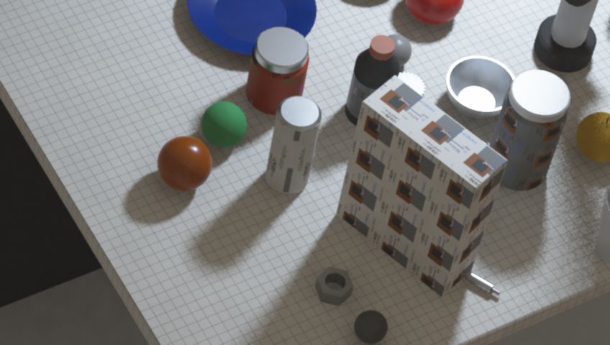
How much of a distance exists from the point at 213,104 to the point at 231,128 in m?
0.042

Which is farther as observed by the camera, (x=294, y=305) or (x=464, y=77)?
(x=464, y=77)

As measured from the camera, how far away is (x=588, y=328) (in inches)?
148.77

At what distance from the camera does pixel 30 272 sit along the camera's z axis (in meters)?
3.619

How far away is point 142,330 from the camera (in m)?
2.564

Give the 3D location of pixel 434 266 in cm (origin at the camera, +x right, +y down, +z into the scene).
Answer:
(15.3, 11.1, 259.0)

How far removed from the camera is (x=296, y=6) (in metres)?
2.853

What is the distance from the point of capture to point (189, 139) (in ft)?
8.638

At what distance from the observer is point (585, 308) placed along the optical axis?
3.804 meters

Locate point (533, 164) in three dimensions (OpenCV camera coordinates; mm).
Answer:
(280, -9, 2681)

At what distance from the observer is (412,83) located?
9.196ft

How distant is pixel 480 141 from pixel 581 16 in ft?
1.238

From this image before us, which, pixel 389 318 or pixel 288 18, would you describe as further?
pixel 288 18

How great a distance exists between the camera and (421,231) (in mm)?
2566

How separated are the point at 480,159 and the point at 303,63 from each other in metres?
0.322

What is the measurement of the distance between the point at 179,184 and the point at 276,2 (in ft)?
1.156

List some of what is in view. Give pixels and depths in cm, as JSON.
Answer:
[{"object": "plug", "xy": [481, 282], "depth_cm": 262.3}, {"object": "nut", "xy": [336, 278], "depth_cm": 260.3}]

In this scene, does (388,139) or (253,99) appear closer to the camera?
(388,139)
